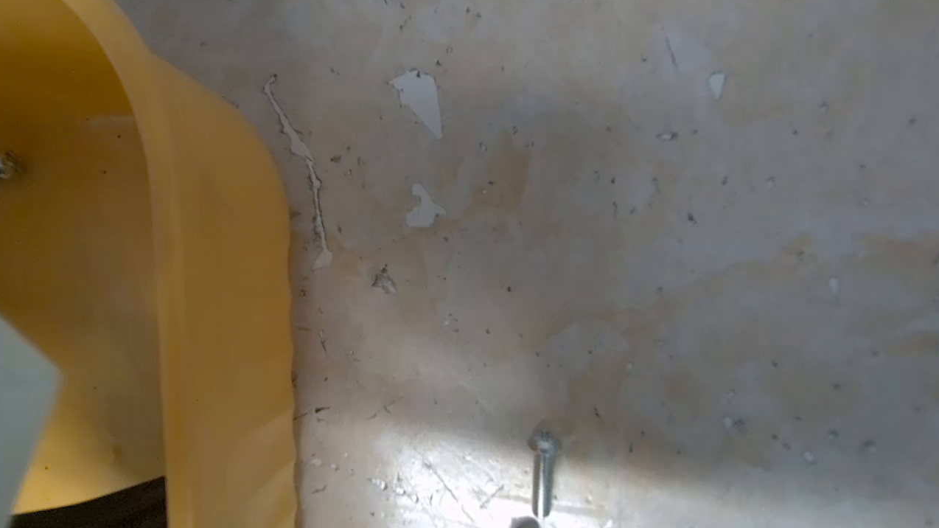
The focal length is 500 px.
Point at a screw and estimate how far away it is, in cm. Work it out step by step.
Location: (545, 445)
Edge pixels: (544, 430), (544, 518)
Apparent size = 518 - 430 = 88 px
True size ≈ 2.4 cm
Depth = focal length · true size / apparent size = 500 · 2.4 / 88 = 13.6 cm
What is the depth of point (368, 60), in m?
0.143
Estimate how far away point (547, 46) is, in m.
0.132
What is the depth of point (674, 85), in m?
0.127
